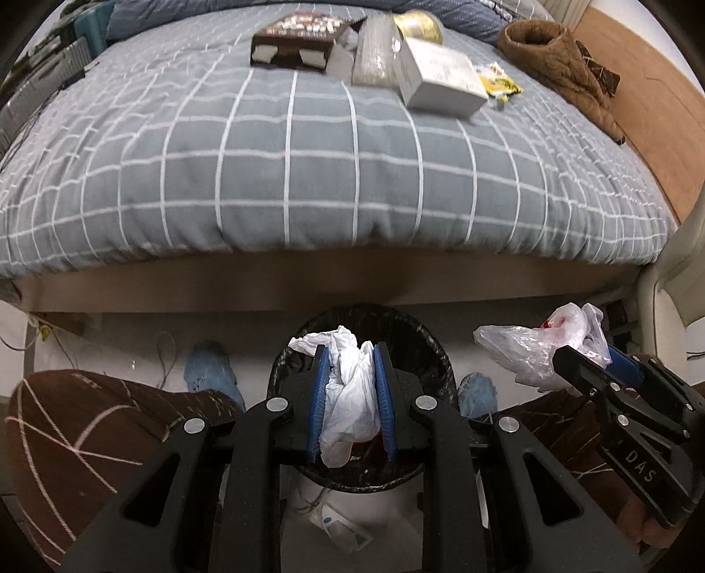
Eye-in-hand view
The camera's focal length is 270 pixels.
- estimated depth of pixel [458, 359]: 66 cm.
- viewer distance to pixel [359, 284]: 33 cm.
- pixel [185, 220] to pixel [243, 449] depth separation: 11 cm.
